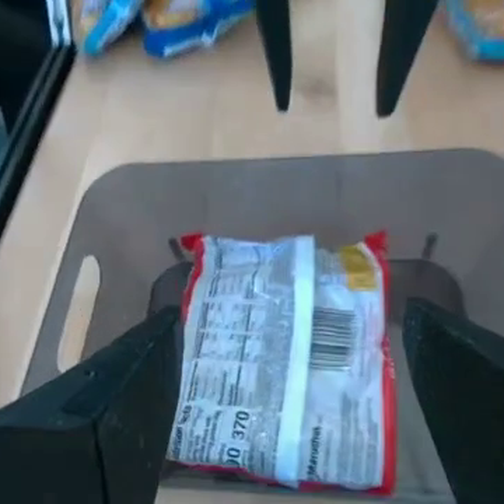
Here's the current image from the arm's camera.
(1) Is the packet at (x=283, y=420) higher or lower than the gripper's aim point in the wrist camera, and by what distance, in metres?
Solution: down by 0.075 m
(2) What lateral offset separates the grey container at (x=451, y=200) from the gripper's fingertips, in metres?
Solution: right by 0.090 m
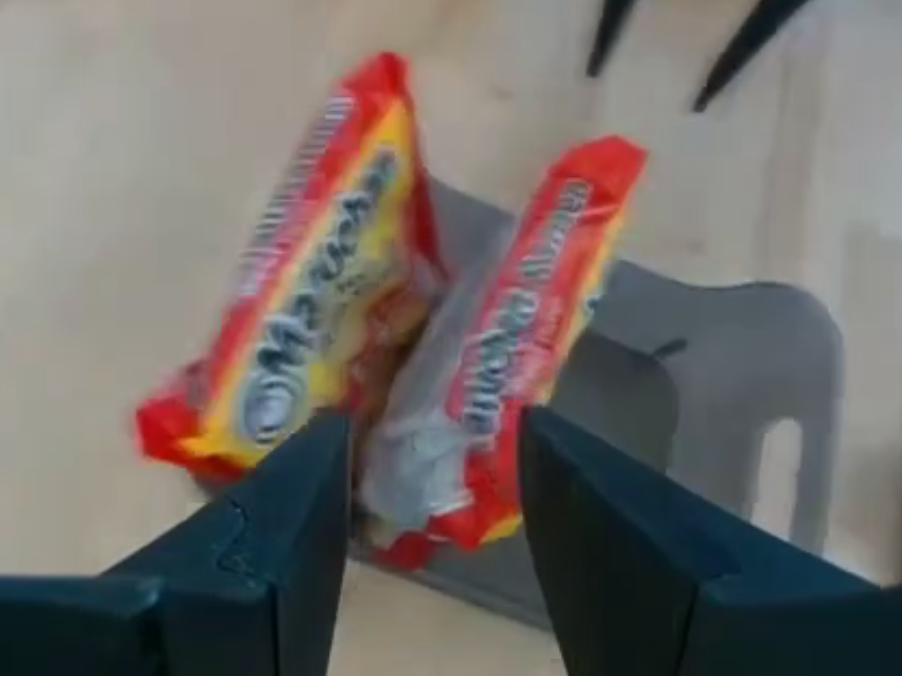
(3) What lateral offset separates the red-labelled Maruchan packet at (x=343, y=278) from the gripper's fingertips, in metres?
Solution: left by 0.017 m
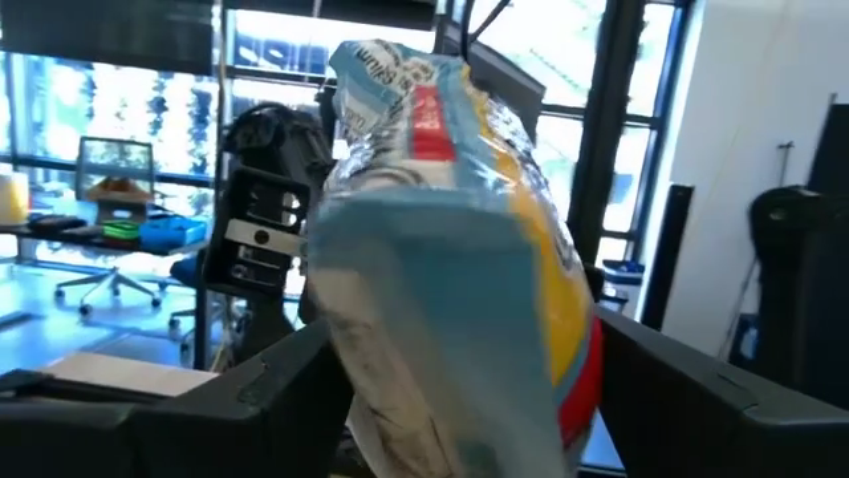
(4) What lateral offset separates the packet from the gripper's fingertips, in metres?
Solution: left by 0.007 m
